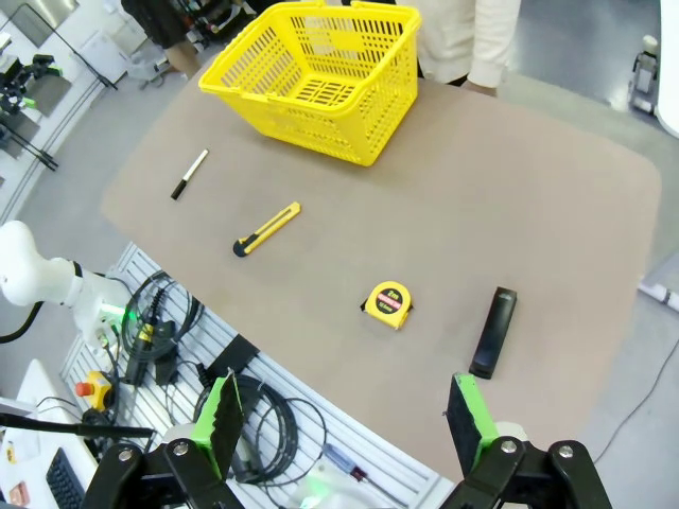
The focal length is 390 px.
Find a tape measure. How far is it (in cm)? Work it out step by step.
Location: (389, 303)
Edges: (371, 292), (409, 312)
Span in pixels = sqrt((409 - 371)^2 + (312 - 292)^2) = 43 px
Real span ≈ 6.1 cm
Distance from the camera = focal length * real span / span in pixels = 390 * 6.1 / 43 = 55.3 cm
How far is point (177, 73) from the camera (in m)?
2.80
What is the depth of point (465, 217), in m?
0.57
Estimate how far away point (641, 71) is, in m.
1.38
